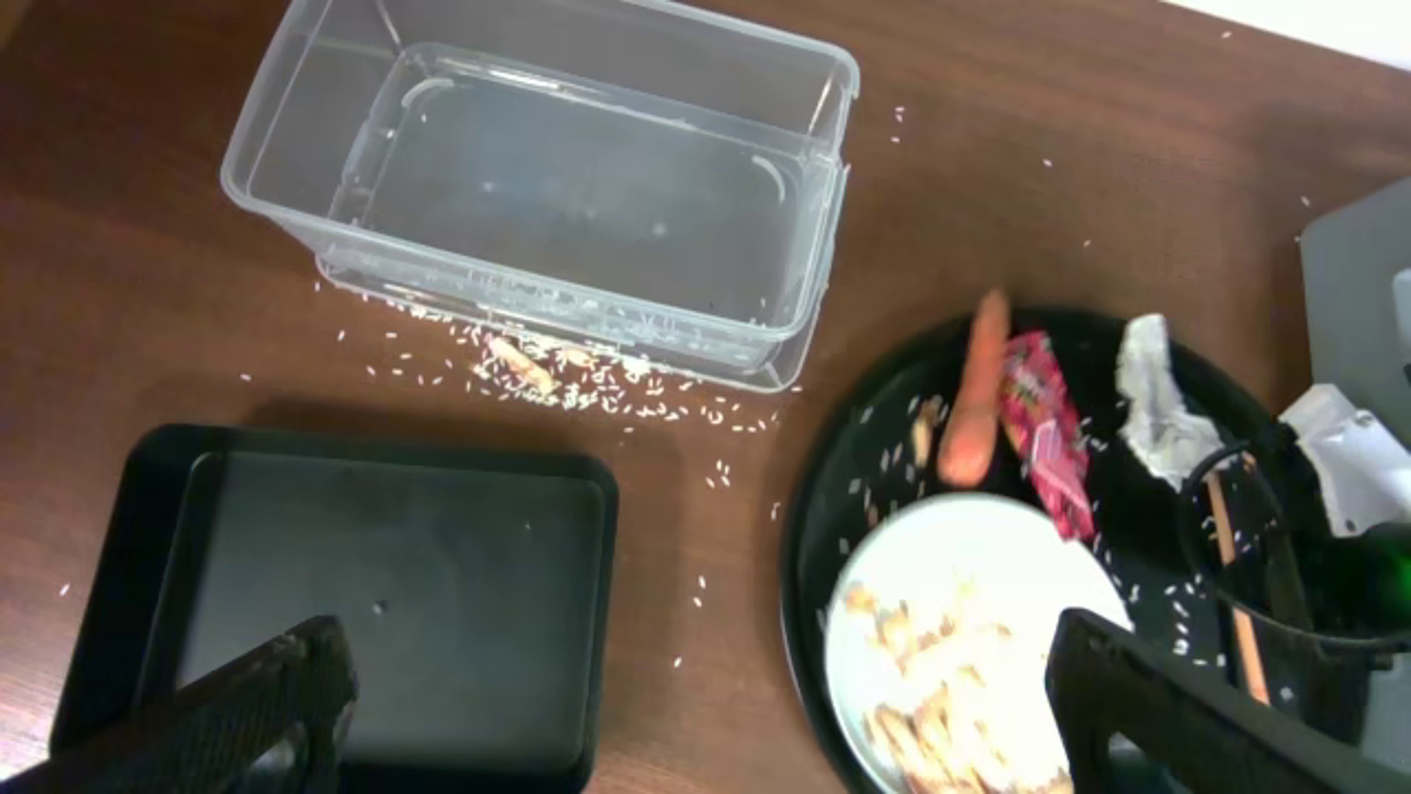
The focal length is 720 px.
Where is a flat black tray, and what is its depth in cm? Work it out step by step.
Location: (331, 576)
Endpoints: (92, 593), (604, 635)
Size in the image = sqrt((604 - 92)^2 + (635 - 593)^2) = 514 px
Physical size ≈ 26.8 cm
Depth = focal length * physical size / size in the image = 720 * 26.8 / 514 = 37.5 cm
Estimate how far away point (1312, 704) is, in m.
0.43
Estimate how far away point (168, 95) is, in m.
0.48
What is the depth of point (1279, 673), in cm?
43.9
